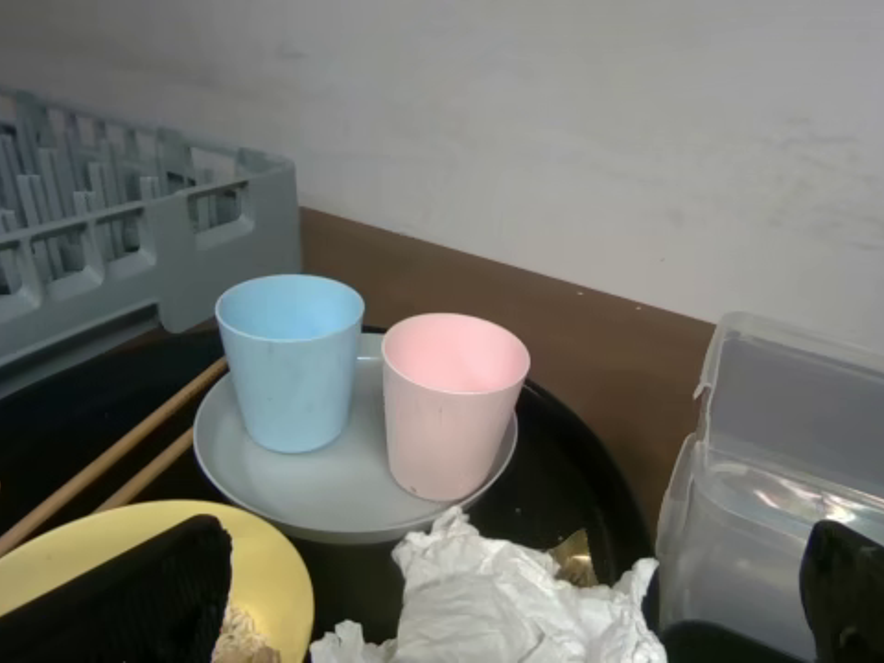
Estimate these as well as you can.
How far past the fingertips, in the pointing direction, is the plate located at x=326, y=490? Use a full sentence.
Counting only the direction the gripper points, the plate located at x=326, y=490 is ahead of the jaw tips by 19.0 cm.
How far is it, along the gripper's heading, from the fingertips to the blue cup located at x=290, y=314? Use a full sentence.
In the gripper's forward direction, the gap from the tips to the blue cup located at x=290, y=314 measures 25.3 cm.
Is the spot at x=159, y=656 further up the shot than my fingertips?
No.
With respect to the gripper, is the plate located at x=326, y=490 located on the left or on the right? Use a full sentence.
Measured against the claw, the plate located at x=326, y=490 lies left.
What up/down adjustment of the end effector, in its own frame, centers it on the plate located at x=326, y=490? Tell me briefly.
It's 14.7 cm down in the gripper's frame.
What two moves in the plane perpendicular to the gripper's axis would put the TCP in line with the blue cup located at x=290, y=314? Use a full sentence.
It's 13.3 cm to the left and 6.7 cm down in the gripper's frame.
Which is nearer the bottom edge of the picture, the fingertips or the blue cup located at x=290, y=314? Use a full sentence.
The fingertips are closer to the bottom edge than the blue cup located at x=290, y=314.
